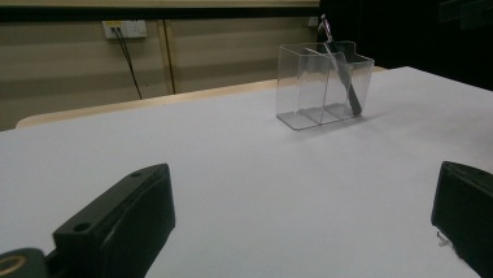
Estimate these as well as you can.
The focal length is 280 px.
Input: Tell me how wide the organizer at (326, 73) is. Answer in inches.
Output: That'd be about 5.1 in.
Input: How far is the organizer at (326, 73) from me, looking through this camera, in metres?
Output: Close to 0.356 m.
